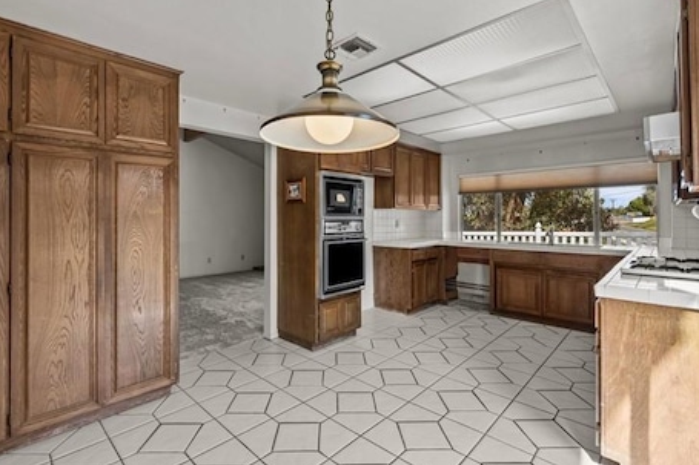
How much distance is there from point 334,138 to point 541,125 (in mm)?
3866

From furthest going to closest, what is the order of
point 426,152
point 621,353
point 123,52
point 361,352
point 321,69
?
point 426,152, point 361,352, point 123,52, point 621,353, point 321,69

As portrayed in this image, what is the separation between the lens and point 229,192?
28.9 feet

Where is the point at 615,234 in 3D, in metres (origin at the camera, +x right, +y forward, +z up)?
(3.13, 4.61, 0.00)

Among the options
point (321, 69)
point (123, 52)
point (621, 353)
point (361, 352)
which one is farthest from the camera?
point (361, 352)

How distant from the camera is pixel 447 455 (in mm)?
2049

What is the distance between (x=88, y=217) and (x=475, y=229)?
4898 mm

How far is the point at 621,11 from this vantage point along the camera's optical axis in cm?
200

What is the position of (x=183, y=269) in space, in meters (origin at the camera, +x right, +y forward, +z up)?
(-3.44, 7.79, -0.73)

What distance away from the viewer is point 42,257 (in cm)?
209

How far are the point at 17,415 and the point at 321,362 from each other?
6.54 ft

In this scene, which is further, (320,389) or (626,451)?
(320,389)

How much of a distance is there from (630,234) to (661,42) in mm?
2747

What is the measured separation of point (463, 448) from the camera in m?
2.10

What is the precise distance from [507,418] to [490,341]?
147 cm

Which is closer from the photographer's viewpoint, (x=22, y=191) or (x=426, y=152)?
(x=22, y=191)

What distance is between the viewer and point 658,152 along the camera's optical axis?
2.43 metres

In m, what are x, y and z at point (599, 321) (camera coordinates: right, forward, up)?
(1.22, 1.94, -0.43)

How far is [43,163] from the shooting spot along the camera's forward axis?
81.3 inches

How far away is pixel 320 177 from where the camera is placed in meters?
3.55

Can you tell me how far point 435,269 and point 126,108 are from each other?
403 cm

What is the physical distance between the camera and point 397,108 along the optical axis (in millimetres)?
3741

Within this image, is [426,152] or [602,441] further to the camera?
[426,152]
